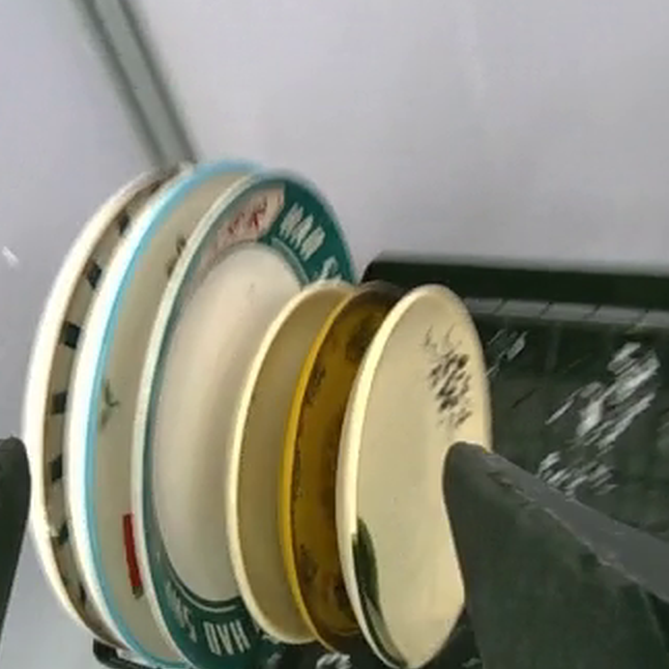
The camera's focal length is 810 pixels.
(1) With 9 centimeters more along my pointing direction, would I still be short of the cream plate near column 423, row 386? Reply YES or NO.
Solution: YES.
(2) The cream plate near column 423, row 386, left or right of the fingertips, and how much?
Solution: 7.7 centimeters right.
